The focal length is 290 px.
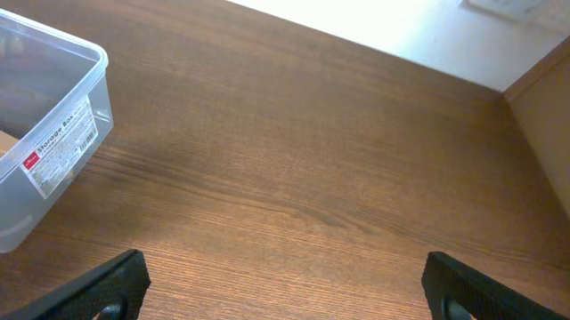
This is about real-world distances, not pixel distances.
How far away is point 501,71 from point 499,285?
2.426ft

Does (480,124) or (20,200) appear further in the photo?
(480,124)

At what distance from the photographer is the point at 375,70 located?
56.5 cm

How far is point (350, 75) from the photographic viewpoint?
53.3cm

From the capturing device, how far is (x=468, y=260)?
14.62 inches

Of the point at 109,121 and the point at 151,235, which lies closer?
the point at 151,235

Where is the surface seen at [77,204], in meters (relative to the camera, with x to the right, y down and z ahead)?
(-0.200, 0.045, 0.280)

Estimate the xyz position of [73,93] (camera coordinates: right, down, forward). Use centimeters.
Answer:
(-16.8, -5.3, 23.1)

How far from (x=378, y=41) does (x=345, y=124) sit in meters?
0.265

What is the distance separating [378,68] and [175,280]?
51.7cm

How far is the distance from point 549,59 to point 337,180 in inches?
22.17

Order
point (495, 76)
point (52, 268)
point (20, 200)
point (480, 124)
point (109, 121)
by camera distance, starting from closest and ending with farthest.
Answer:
point (20, 200)
point (52, 268)
point (109, 121)
point (480, 124)
point (495, 76)

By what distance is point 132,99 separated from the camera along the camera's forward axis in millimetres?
369

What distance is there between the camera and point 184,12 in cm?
50.2

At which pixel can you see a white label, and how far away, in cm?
[61,146], 24.3 cm

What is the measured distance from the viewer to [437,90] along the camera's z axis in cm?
59.1

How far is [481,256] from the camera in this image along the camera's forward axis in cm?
38.0

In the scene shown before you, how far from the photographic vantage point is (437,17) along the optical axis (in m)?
0.550
